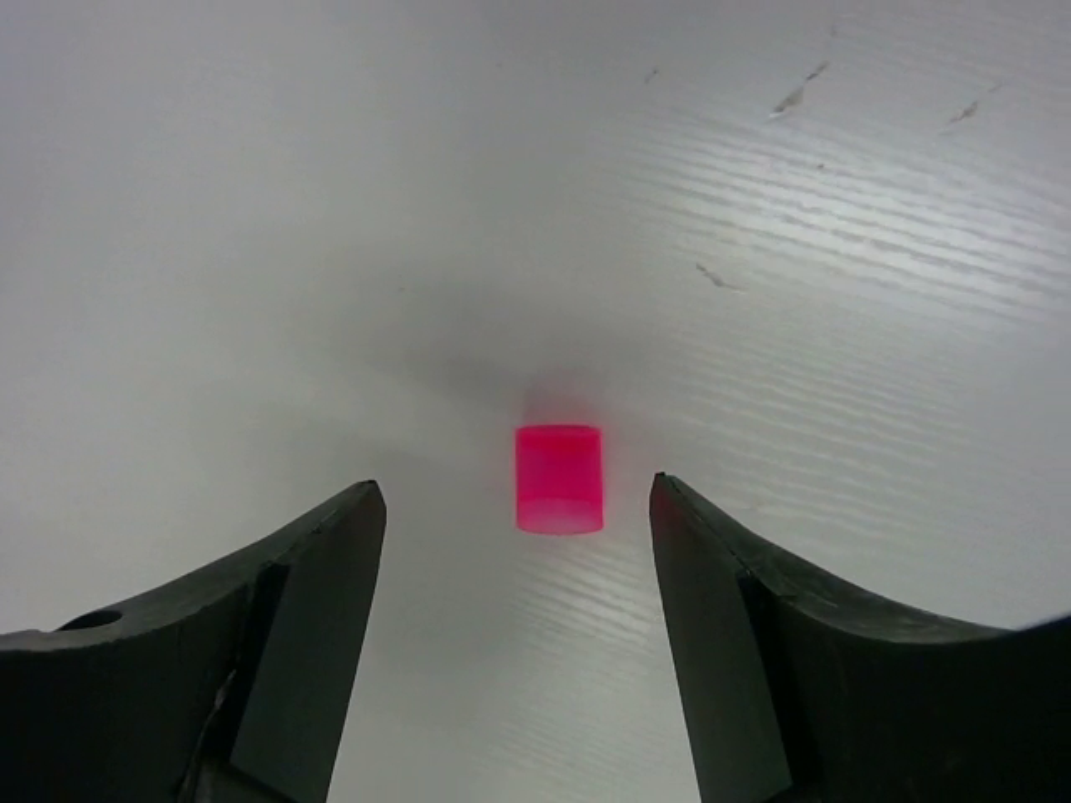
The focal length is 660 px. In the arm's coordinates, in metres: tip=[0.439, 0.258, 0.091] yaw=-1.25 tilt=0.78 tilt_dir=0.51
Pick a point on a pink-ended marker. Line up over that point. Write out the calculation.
Pink-ended marker: at (559, 455)
Spot straight below the gripper: (548, 456)
Offset right in the picture ~ 0.003 m
Offset up in the picture ~ 0.000 m
Picture right, in the arm's axes = (cos(yaw), sin(yaw)) = (cos(-1.25), sin(-1.25)) = (0.315, -0.949)
Picture up, in the arm's axes = (-sin(yaw), cos(yaw)) = (0.949, 0.315)
Move = offset right * picture right + offset up * picture up = 0.003 * (0.315, -0.949) + 0.000 * (0.949, 0.315) = (0.001, -0.003) m
Goal = tip + move = (0.439, 0.258) + (0.001, -0.003) = (0.440, 0.255) m
Distance to move = sqrt(0.001**2 + (-0.003)**2) = 0.003 m
Lined up already (within 0.02 m)? 0.003 < 0.02, so yes
